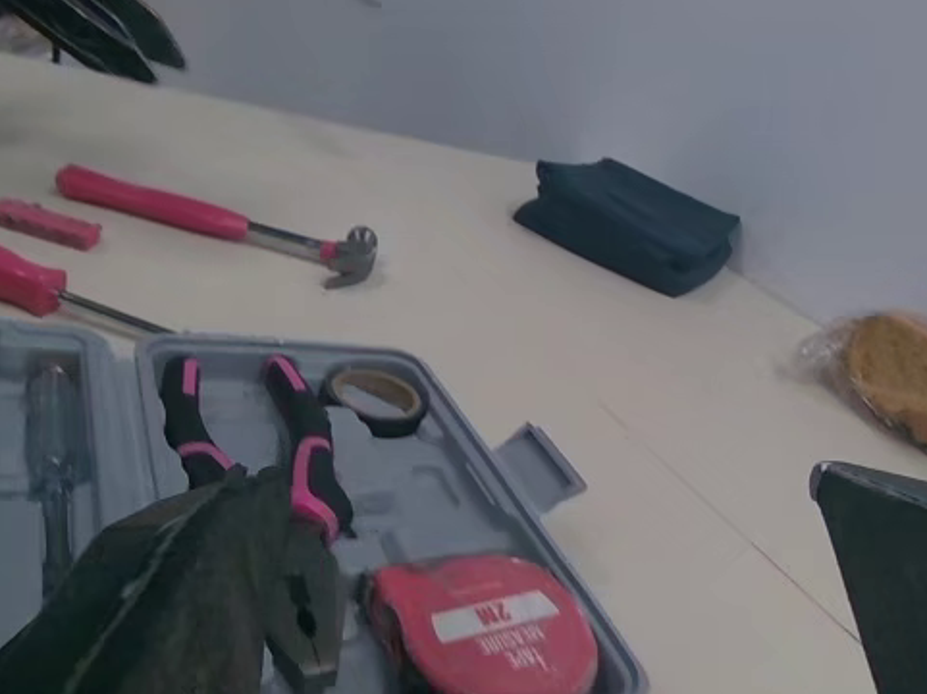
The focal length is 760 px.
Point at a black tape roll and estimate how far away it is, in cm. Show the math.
Location: (392, 388)
Edge pixels: (326, 374), (421, 422)
Span in pixels = √((421 - 326)² + (422 - 374)²) = 106 px
True span ≈ 4.4 cm
Depth = focal length · true span / span in pixels = 760 · 4.4 / 106 = 31.5 cm
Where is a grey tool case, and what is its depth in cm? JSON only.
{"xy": [434, 494], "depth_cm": 26.6}
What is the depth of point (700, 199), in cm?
92.8
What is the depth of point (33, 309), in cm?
31.1
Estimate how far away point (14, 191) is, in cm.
41.3
